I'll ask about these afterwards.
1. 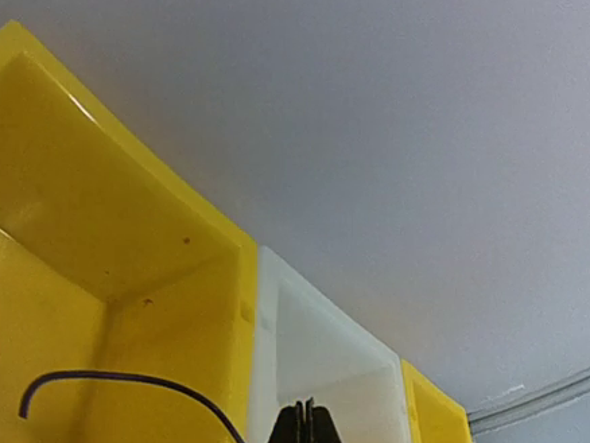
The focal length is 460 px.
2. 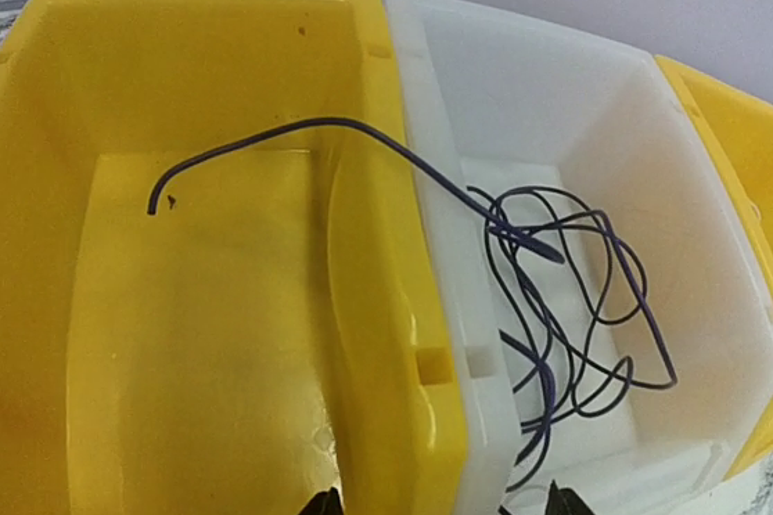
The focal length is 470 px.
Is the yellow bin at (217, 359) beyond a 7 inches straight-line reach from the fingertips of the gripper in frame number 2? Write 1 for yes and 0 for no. 0
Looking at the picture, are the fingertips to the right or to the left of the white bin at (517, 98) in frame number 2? left
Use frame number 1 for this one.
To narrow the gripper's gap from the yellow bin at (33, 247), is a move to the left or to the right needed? left
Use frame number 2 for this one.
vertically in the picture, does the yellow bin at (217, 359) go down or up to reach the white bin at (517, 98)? up
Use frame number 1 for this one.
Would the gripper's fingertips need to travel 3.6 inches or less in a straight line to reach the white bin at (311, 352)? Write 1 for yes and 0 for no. 0
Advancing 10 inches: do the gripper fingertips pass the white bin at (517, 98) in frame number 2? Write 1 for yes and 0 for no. 1
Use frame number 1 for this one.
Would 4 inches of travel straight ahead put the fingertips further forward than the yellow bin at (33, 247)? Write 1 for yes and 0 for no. 1
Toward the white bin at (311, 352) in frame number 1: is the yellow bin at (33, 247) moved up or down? down
